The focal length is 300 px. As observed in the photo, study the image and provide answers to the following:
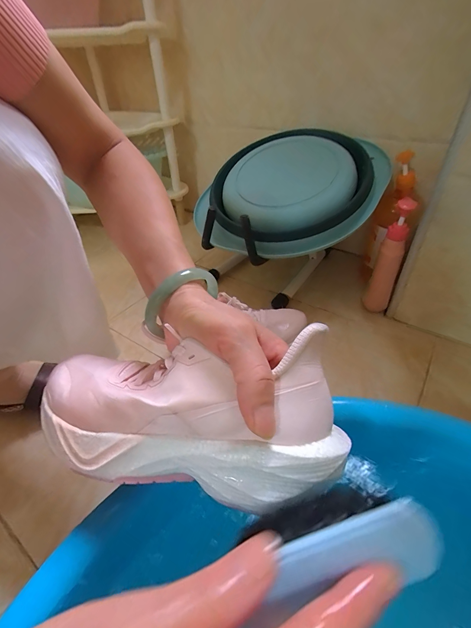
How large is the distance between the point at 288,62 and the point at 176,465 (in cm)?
83.0

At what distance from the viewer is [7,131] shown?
0.202 metres

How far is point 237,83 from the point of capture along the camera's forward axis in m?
0.800

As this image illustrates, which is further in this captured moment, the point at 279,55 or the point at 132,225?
the point at 279,55

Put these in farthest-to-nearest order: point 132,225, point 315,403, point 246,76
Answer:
point 246,76 → point 132,225 → point 315,403

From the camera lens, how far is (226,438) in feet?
0.579

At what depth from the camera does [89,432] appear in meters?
0.205

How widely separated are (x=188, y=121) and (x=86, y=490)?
99.9 cm

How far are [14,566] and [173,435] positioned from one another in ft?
1.066

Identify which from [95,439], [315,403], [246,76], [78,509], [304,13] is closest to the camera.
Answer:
[315,403]

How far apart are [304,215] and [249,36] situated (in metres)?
0.511

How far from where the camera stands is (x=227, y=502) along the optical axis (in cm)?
17.5

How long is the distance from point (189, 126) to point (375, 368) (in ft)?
2.933

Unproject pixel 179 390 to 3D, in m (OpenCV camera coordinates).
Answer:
(-0.034, 0.048, 0.184)

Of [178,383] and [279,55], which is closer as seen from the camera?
[178,383]

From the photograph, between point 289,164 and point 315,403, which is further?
point 289,164

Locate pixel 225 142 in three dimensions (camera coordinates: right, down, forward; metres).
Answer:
(-0.029, -0.515, 0.893)

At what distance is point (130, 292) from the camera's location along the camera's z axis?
661 mm

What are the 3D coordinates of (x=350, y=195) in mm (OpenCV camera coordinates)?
(219, -225, 566)

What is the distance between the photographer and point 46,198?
22.4 cm

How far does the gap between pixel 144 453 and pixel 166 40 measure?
40.36 inches

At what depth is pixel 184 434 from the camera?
0.611 feet

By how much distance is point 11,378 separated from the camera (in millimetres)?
423
